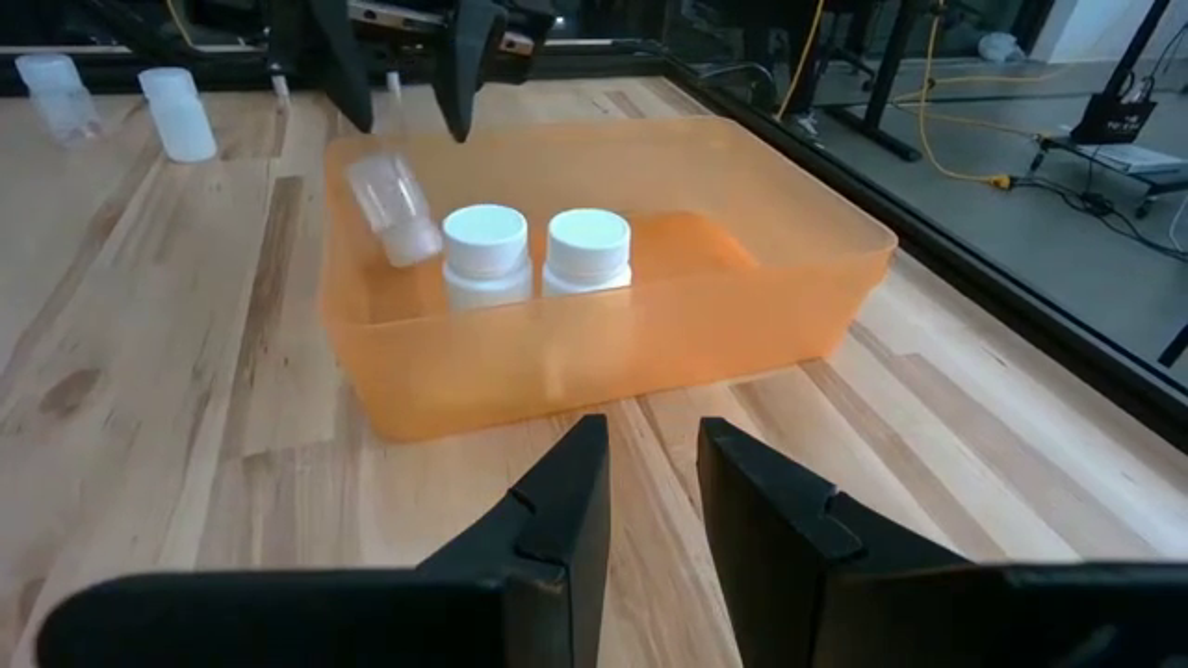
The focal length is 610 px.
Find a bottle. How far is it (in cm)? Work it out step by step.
Location: (167, 82)
Endpoints: (154, 122), (201, 105)
Apparent span = sqrt((201 - 154)^2 + (122 - 105)^2) = 50 px
Real span: about 3.4 cm
Distance from the camera = focal length * real span / apparent span = 610 * 3.4 / 50 = 41.5 cm
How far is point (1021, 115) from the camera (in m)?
3.458
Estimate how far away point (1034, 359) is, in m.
0.323
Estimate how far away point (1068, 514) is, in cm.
24.2
